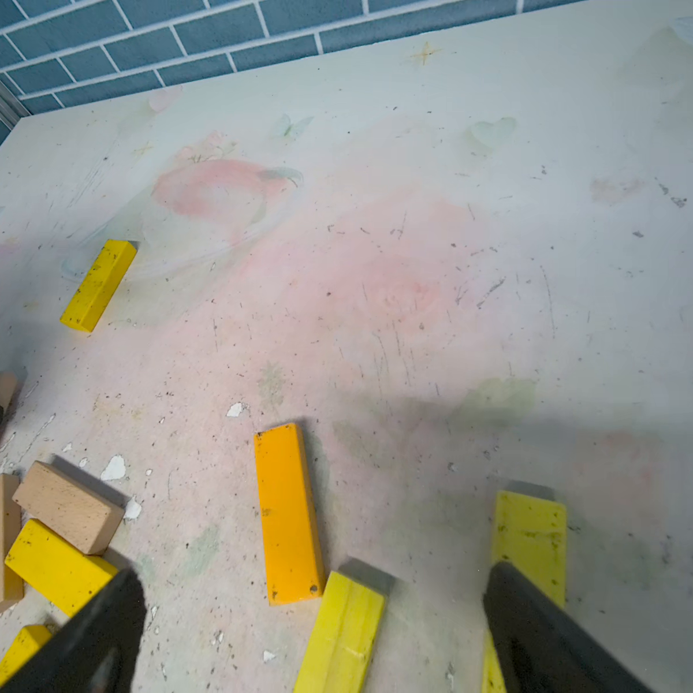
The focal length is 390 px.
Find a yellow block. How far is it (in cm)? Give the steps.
Location: (345, 630)
Opposite edges: (315, 624), (374, 643)
Size in pixels = sqrt((374 - 315)**2 + (643 - 624)**2) = 62 px
Actual size ~ 2.9 cm
Depth = focal length * actual size / size in pixels = 390 * 2.9 / 62 = 18.2 cm
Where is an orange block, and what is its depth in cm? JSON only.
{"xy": [287, 515], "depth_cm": 22.1}
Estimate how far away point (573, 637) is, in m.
0.069
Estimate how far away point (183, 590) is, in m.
0.236
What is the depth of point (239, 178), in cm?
39.6
